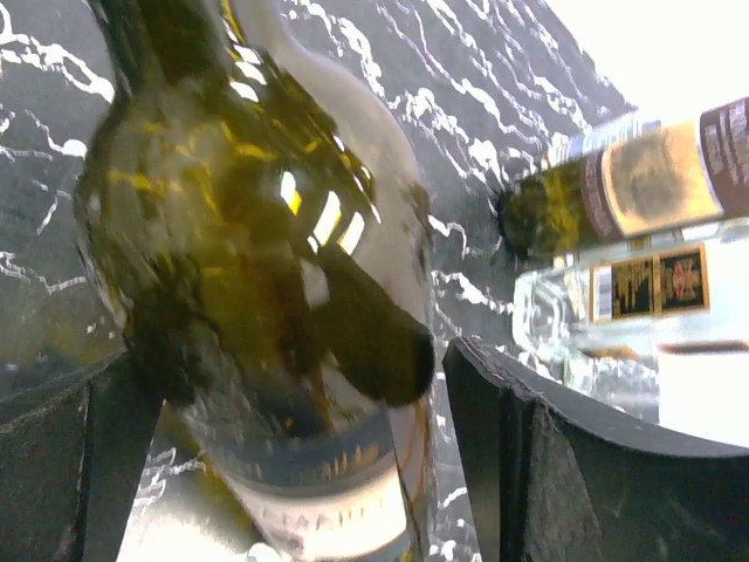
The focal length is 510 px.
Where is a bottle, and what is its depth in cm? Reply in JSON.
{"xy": [732, 164], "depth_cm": 29.4}
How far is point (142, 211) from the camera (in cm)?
9.2
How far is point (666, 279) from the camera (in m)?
0.322
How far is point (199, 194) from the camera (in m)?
0.089
